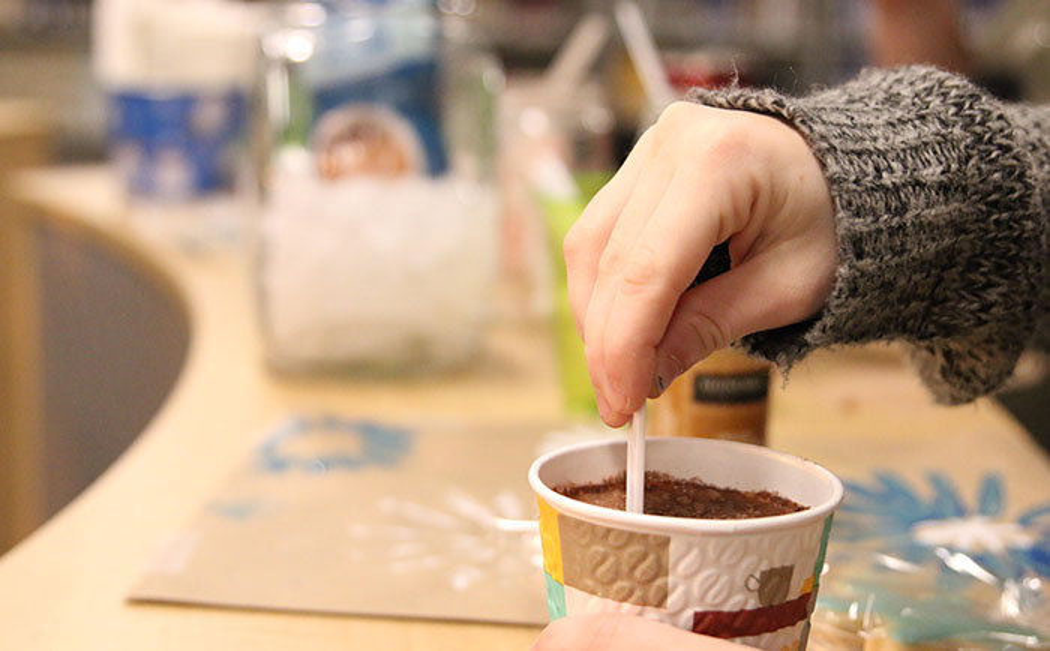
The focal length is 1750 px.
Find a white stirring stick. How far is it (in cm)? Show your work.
Pixel: (636, 462)
Edges: (635, 512), (642, 404)
Apparent size = √((642 - 635)² + (512 - 404)²) = 108 px
True size ≈ 3.0 cm
Distance = focal length · true size / apparent size = 1750 · 3.0 / 108 = 48.6 cm
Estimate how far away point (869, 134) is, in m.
0.517
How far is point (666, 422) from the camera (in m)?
0.660
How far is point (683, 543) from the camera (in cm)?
45.3
